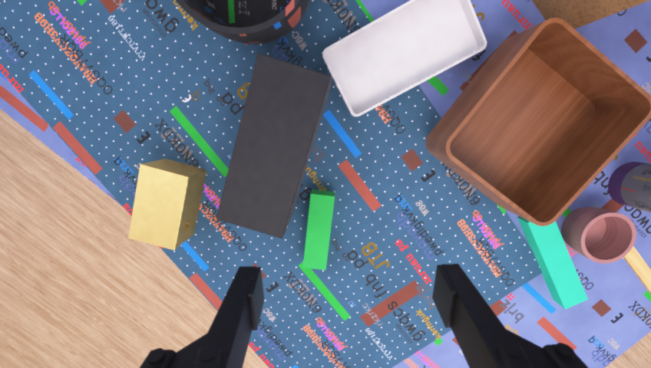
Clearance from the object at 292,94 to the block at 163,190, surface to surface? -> 38 millimetres
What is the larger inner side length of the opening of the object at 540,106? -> 126 millimetres
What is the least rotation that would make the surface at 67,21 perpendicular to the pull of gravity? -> 0 degrees
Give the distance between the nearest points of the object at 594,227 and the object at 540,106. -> 49 millimetres
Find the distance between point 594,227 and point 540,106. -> 143 millimetres
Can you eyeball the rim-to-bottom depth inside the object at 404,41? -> 13 millimetres
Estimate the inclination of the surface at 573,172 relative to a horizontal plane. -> 90 degrees
